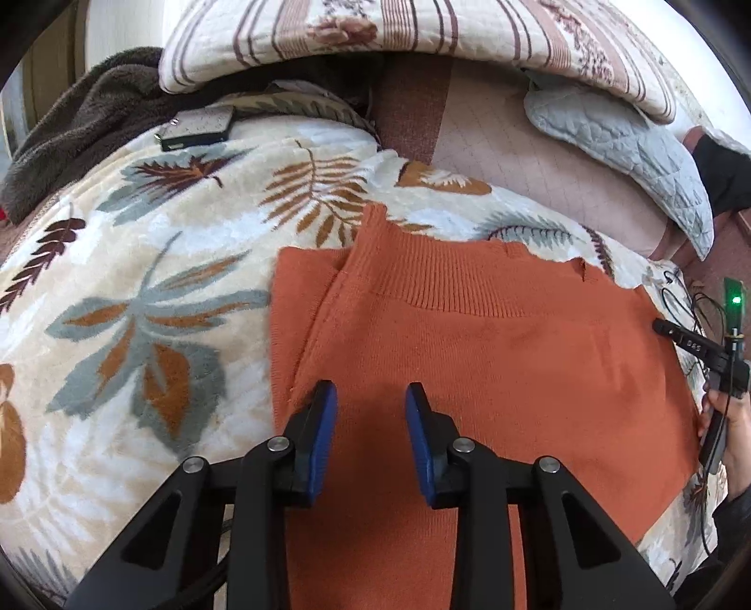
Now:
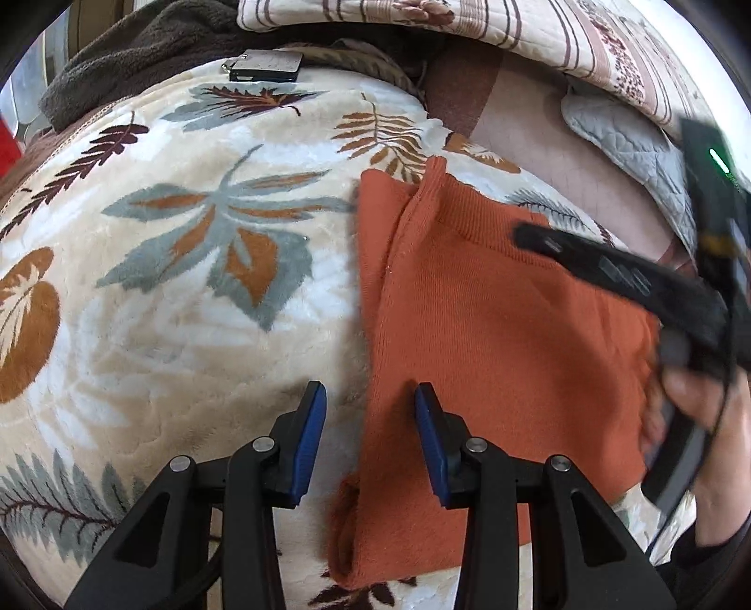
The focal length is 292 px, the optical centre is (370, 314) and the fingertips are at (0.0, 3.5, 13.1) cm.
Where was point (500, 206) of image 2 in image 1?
[462, 247]
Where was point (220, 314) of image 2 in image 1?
[145, 447]
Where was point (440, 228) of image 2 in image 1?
[380, 303]
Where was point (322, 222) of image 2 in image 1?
[236, 326]
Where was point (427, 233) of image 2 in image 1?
[356, 319]
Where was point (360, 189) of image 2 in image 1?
[277, 275]
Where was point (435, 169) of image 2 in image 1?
[370, 224]
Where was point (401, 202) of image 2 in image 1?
[324, 282]
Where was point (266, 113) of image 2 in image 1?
[188, 191]
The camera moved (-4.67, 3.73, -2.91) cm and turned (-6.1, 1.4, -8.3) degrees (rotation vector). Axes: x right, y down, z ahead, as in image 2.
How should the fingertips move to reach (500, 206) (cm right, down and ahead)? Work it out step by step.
Same point in image 1: (462, 247)
Lens distortion: too large to triangulate
Depth ≈ 23.8 cm
Right of the camera ≈ 12.1 cm
Down from the camera ≈ -10.1 cm
From the fingertips = (right, down, depth) - fingertips = (12.1, -10.1, 23.8) - (0.0, 3.5, 13.1) = (12.1, -13.6, 10.7) cm
Between the fingers? no
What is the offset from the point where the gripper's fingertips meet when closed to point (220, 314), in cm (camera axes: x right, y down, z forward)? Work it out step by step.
Same point in image 1: (145, 447)
Lens distortion: too large to triangulate
Depth ≈ 13.2 cm
Right of the camera ≈ -7.5 cm
Down from the camera ≈ 0.0 cm
From the fingertips = (right, down, depth) - fingertips = (-7.5, 0.0, 13.2) - (0.0, 3.5, 13.1) = (-7.5, -3.5, 0.1) cm
Between the fingers? no
